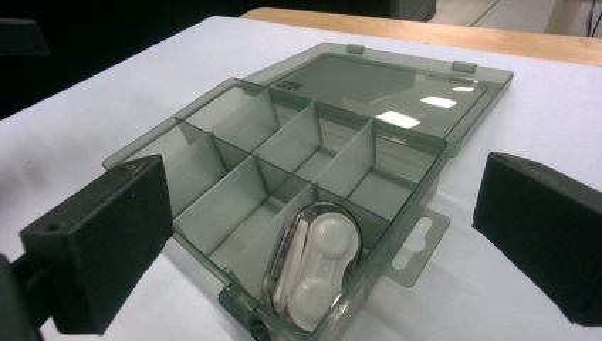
[INFO] measured depth of the small white case at column 313, row 267: 140 mm
[INFO] camera depth of point column 480, row 145: 222 mm
[INFO] point column 347, row 208 range from camera: 157 mm
[INFO] d_depth(point column 246, row 107, point column 395, row 230): 99 mm
